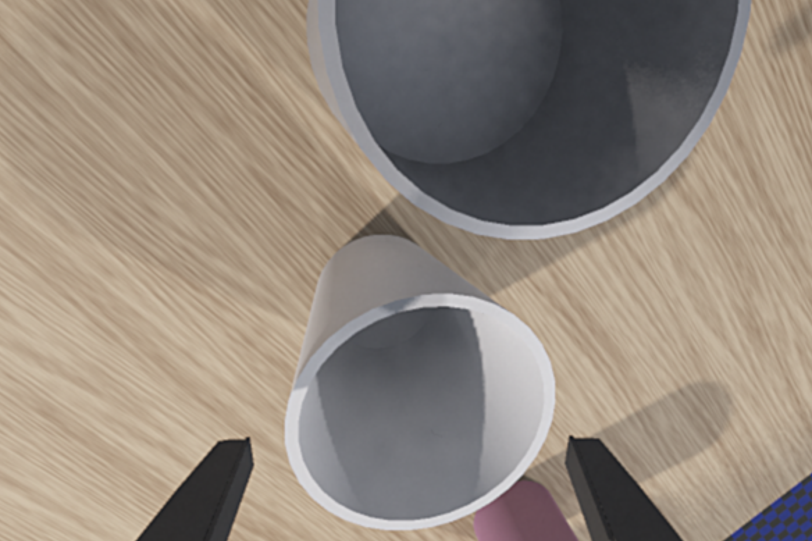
Only counting the approach direction, the mug near (x=527, y=60) is forward of the fingertip plane by 0.109 metres.
Between the cup near (x=412, y=391) and the surface at (x=506, y=21), the end effector is closest to the cup near (x=412, y=391).
Distance from the fingertips to the surface at (x=182, y=289): 0.116 metres.
